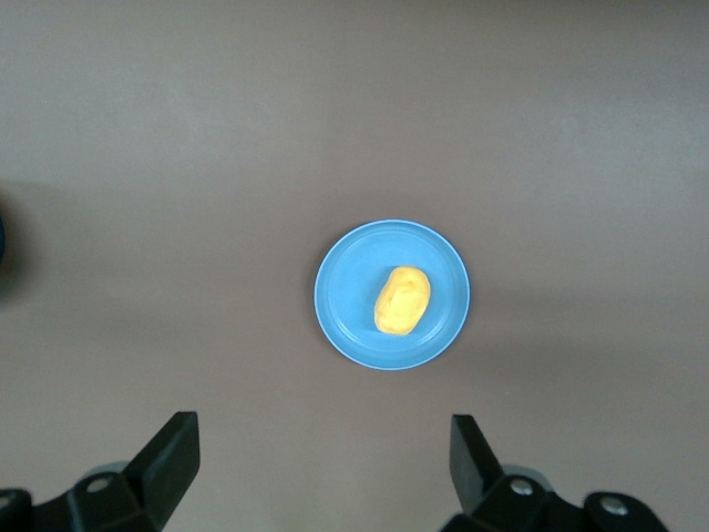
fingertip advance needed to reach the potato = 14 inches
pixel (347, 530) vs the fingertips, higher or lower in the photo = lower
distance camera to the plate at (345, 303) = 22 inches
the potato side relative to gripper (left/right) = right
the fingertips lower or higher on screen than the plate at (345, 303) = lower
